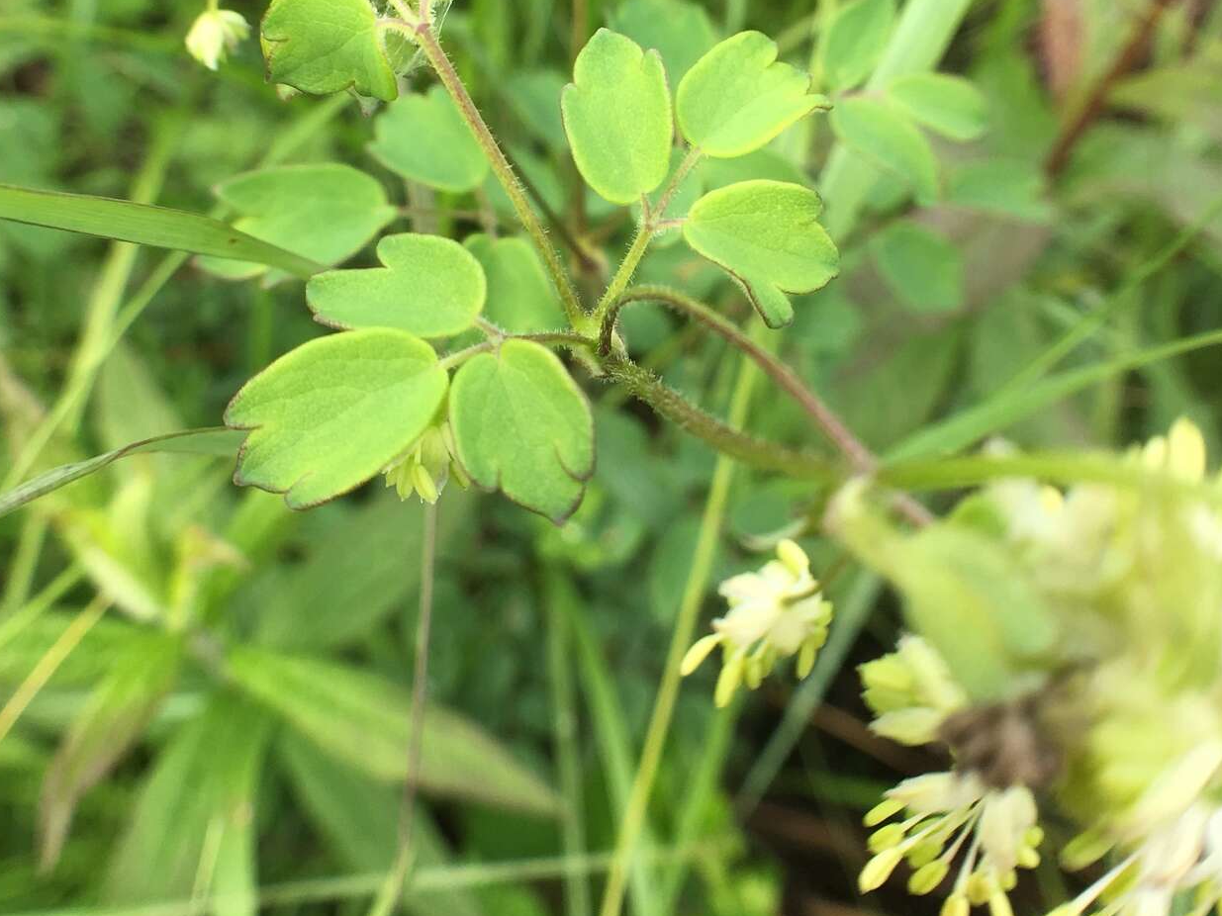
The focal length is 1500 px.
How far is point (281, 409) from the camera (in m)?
0.125
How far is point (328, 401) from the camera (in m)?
0.126
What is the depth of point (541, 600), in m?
0.262
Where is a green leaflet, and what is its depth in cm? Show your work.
Position in the image: (382, 729)
Edges: (228, 661), (552, 802)
Size in pixels = √((552 − 228)² + (802 − 661)²) = 353 px
Actual size ≈ 5.0 cm
Depth = focal length × actual size / size in pixels = 1500 × 5.0 / 353 = 21.2 cm
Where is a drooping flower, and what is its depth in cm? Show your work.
Position in the image: (956, 843)
Edges: (869, 823), (1039, 859)
Size in pixels = √((1039 − 869)² + (859 − 823)²) = 174 px
Actual size ≈ 1.4 cm
Depth = focal length × actual size / size in pixels = 1500 × 1.4 / 174 = 12.1 cm
